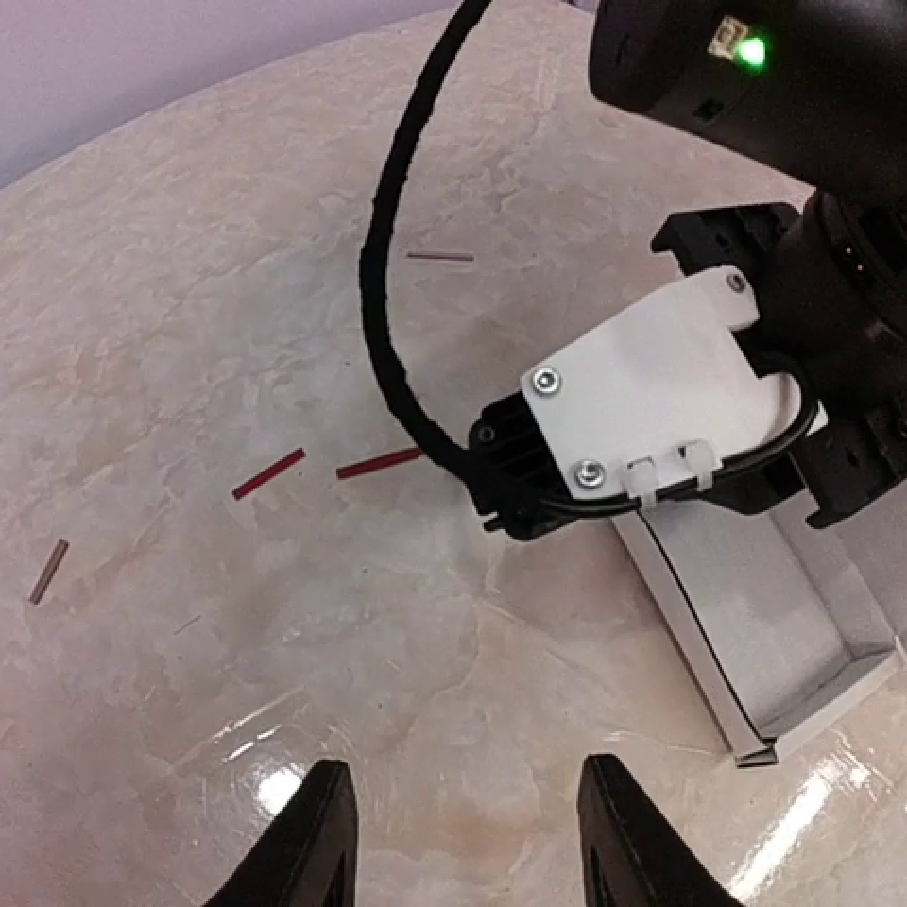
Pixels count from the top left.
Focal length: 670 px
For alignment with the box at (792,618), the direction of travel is right.
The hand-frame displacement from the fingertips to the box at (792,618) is 14.0 cm right, 8.5 cm down and 13.2 cm forward.
